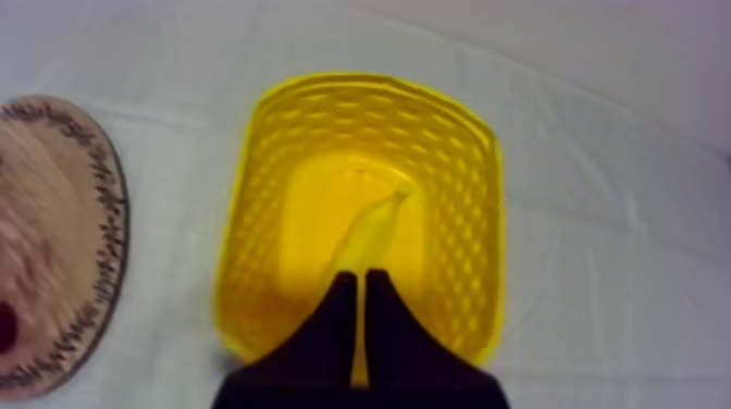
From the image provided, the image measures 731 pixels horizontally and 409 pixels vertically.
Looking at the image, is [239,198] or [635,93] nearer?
[239,198]

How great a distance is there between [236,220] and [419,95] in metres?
0.16

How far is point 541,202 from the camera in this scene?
16.40 inches

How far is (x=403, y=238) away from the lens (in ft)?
1.21

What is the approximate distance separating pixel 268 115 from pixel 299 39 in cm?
18.0

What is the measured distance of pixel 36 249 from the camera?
0.29 m

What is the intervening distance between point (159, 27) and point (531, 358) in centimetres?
51.6

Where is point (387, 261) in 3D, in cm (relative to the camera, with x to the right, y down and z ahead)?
(0.9, 4.7, 36.0)

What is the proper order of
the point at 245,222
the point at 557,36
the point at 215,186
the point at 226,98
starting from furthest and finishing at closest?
1. the point at 557,36
2. the point at 226,98
3. the point at 215,186
4. the point at 245,222

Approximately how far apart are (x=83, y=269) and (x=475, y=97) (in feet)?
1.40

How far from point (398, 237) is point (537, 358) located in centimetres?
17.4

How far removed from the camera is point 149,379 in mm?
284

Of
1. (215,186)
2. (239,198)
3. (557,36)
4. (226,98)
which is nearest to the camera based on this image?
(239,198)

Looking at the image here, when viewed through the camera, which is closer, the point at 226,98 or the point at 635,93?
the point at 226,98

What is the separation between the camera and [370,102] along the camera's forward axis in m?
0.32

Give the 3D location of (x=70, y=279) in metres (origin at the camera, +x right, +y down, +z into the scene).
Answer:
(-0.264, 0.063, 0.290)

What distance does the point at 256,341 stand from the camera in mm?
239

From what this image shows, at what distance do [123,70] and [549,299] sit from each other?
49.4cm

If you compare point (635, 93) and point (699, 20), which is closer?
point (699, 20)

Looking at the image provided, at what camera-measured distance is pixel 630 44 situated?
426 mm

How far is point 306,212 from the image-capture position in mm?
361

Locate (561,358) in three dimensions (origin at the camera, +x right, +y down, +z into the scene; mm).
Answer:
(177, 146, 360)

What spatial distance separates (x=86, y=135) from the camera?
327mm
